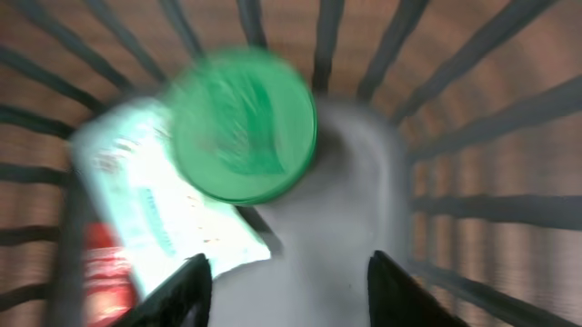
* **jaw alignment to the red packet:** Left 4.7 inches / down 3.5 inches
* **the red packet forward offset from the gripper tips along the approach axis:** 2.6 inches
